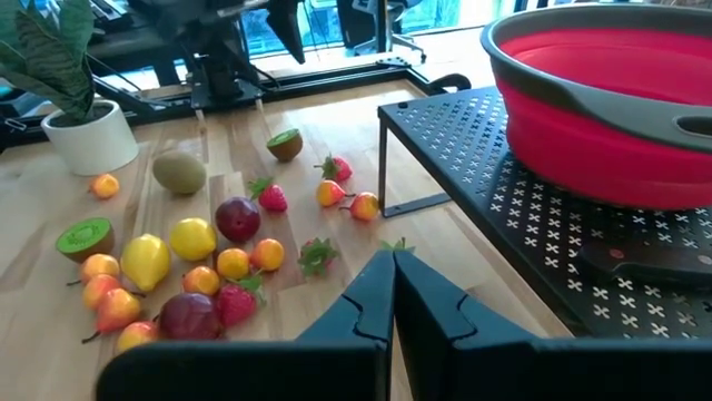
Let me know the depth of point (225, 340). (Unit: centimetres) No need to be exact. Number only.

31

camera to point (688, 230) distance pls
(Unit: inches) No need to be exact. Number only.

8

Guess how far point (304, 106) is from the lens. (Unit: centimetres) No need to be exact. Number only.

68

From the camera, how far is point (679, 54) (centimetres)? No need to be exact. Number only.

27

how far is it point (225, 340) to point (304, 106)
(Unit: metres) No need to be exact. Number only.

0.47

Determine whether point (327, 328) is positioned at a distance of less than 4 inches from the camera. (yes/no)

Yes.

